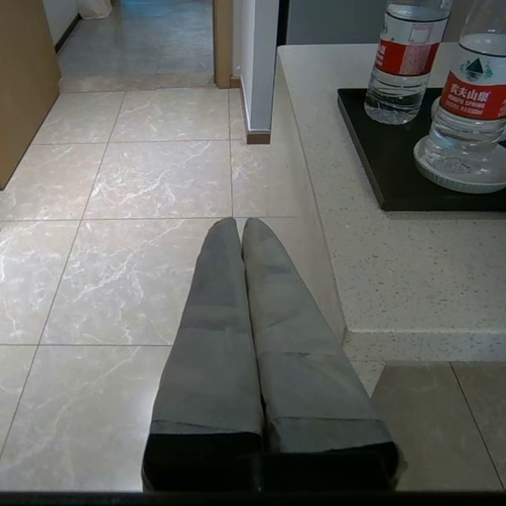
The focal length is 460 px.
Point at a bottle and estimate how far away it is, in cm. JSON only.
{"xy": [413, 29], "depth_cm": 48.4}
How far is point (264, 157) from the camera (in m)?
2.193
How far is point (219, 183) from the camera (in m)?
2.055
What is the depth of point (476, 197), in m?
0.439
